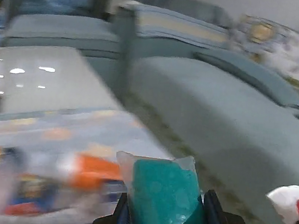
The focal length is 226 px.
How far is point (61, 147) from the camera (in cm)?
36.9
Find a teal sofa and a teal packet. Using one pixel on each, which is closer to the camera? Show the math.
Teal sofa: pixel (261, 134), depth: about 64.0 cm
Teal packet: pixel (164, 211), depth: about 10.1 cm
Comparison: 10.1 < 64.0
Closer to the camera: teal packet
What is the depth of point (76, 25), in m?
1.228
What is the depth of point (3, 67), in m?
0.579
